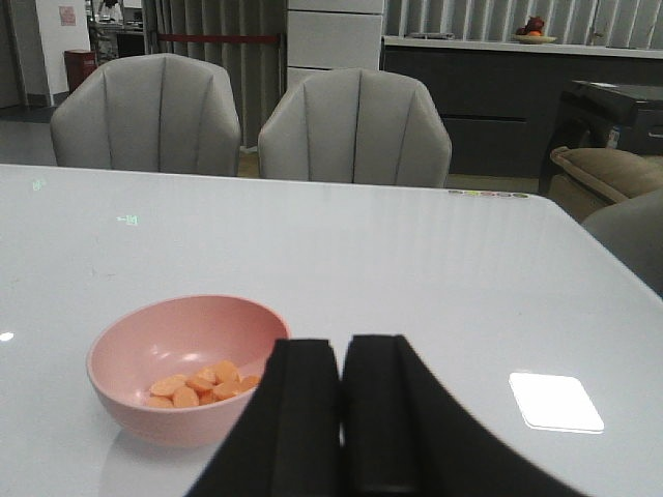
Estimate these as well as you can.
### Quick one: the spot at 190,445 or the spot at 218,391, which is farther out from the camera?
The spot at 218,391 lies farther out.

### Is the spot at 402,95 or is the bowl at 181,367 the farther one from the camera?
I think the spot at 402,95.

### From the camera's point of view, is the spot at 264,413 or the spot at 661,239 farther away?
The spot at 661,239, I'd say.

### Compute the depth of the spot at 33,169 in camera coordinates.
About 0.907 m.

